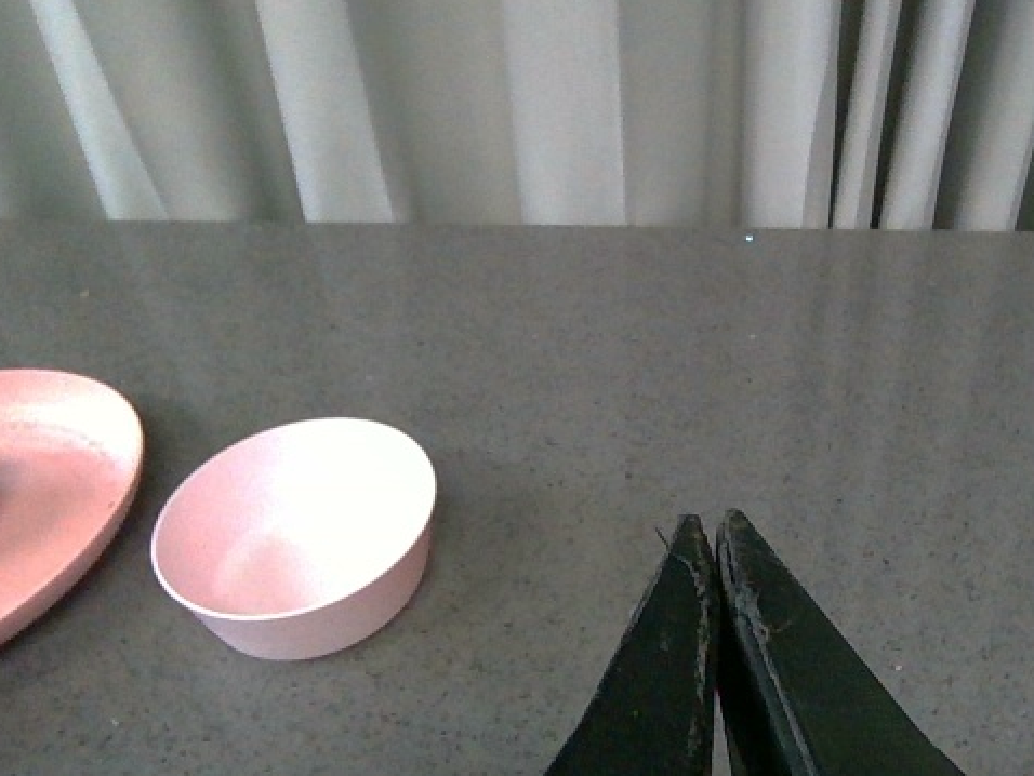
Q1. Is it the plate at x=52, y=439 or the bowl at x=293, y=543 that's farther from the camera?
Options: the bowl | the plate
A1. the plate

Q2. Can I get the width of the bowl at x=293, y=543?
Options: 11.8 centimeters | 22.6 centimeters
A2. 11.8 centimeters

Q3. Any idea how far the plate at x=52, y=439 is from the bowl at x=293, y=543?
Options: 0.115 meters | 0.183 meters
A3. 0.183 meters

